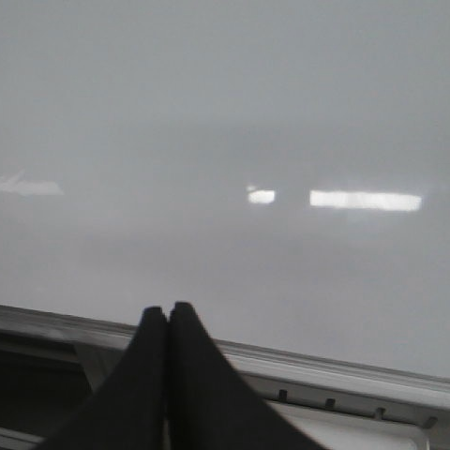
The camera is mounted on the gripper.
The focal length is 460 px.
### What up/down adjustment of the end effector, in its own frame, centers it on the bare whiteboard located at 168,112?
up by 1.1 inches

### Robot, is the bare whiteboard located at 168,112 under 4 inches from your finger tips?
no

